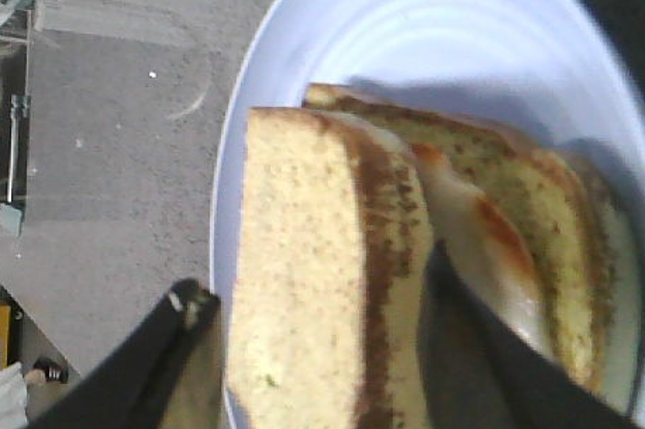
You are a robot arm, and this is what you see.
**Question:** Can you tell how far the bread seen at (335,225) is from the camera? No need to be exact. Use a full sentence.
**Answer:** The bread seen at (335,225) lies at roughly 0.15m from the camera.

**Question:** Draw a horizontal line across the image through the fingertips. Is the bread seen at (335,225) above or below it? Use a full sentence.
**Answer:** In the image, the bread seen at (335,225) is above the fingertips.

